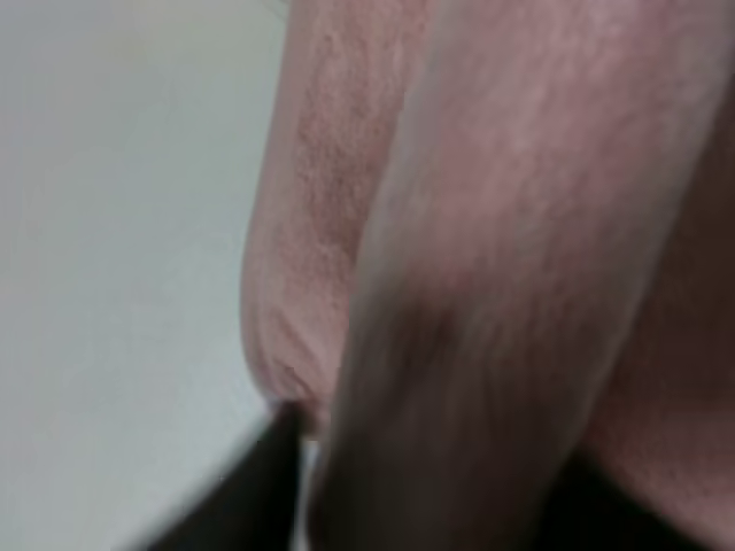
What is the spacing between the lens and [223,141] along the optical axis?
0.17 metres

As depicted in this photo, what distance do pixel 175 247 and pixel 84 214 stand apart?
0.092 feet

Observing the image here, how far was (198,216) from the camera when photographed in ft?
0.58

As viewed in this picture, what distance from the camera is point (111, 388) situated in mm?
191

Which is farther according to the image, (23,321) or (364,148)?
(23,321)

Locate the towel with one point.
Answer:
(517, 172)

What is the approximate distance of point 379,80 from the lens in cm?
14.7

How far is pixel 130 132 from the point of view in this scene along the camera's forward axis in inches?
7.02

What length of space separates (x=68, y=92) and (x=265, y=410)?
3.82 inches

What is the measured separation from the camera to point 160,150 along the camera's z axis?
177mm

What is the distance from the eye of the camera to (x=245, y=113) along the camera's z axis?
0.550ft

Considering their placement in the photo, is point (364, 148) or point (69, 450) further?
point (69, 450)

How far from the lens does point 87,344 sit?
191 mm

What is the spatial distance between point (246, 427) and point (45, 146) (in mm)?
92

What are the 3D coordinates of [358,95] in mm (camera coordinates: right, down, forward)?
(-1, -37, 149)

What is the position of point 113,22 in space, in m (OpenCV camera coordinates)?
(-0.063, -0.062, 0.176)

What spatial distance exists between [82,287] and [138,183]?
0.112ft
